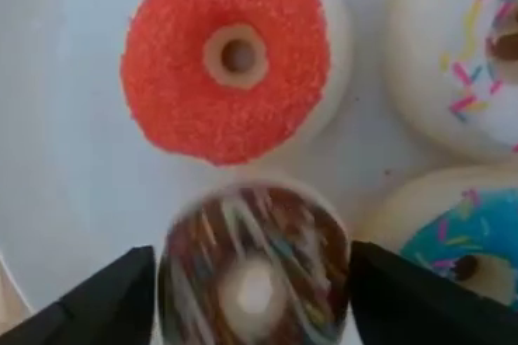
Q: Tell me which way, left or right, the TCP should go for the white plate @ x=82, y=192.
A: left
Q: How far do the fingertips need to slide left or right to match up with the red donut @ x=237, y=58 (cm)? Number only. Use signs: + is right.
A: -0.3
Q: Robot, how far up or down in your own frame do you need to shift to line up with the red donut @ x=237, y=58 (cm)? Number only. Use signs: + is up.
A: 4.6
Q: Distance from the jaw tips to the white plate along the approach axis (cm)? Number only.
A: 1.5
